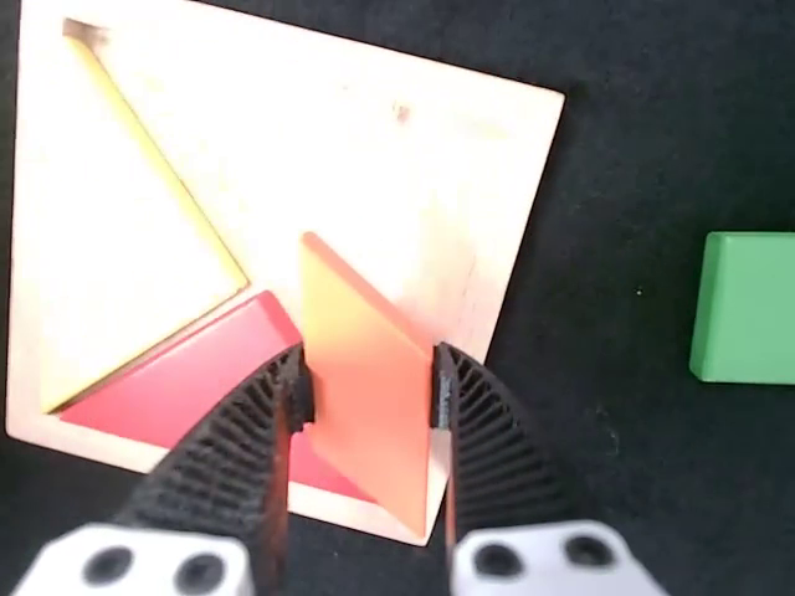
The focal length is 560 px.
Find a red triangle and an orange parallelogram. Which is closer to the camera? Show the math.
Red triangle: pixel (188, 371), depth ≈ 15.1 cm
Orange parallelogram: pixel (368, 371), depth ≈ 12.6 cm
Depths: 12.6 < 15.1
Closer to the camera: orange parallelogram
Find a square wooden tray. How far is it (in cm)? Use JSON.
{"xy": [373, 138], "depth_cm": 13.3}
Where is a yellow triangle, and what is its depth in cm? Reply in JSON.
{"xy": [112, 237], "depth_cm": 14.4}
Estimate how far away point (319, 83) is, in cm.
12.9
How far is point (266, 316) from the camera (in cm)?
14.5
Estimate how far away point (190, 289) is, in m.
0.14
